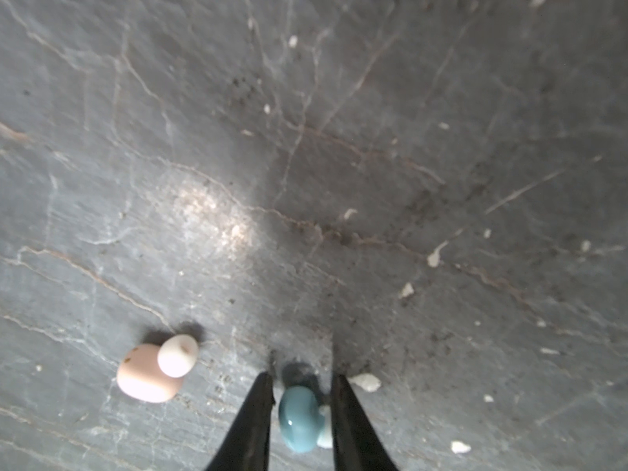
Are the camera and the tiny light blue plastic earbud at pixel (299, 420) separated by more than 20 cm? no
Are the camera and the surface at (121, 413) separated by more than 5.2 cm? yes
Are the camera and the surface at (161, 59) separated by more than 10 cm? no
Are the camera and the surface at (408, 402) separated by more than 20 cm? no
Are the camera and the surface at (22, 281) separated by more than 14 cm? no
